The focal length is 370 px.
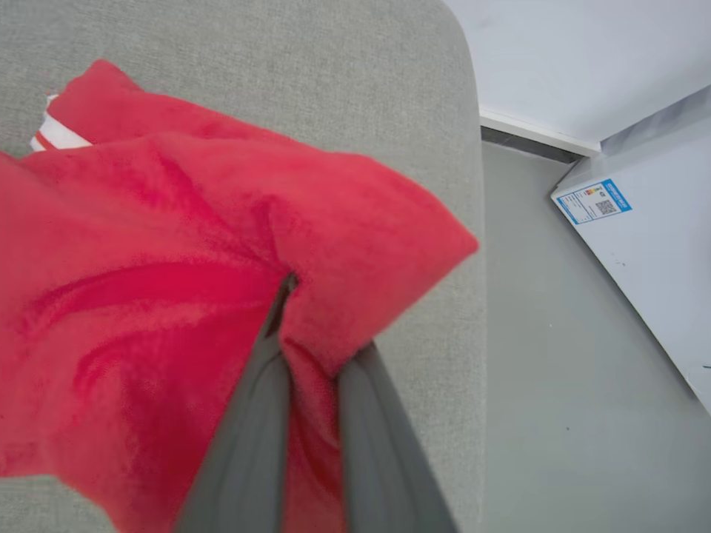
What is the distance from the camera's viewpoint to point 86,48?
0.173 m

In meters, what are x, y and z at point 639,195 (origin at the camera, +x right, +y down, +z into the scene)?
(0.488, -0.123, 0.671)

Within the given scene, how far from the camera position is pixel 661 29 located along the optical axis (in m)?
0.493

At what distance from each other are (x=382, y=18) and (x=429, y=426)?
0.291 metres

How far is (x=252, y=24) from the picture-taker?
221 mm

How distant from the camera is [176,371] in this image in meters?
0.129

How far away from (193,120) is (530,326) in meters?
0.680

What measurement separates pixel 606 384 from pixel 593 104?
0.512m

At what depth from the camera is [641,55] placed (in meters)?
0.539

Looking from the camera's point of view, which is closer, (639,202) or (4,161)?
(4,161)

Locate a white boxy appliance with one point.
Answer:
(673,281)

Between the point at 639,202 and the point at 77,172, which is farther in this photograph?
the point at 639,202

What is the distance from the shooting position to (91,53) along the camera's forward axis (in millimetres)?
174

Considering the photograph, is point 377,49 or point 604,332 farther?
point 604,332

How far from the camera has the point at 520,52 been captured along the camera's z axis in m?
0.543

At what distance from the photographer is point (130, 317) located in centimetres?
13.7

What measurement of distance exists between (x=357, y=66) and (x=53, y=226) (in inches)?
8.30

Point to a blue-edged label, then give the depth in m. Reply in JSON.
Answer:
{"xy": [594, 200], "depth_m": 0.727}

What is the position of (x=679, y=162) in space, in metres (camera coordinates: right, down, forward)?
(0.501, -0.161, 0.600)

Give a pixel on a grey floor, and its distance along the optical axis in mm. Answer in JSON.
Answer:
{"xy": [540, 348], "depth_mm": 690}
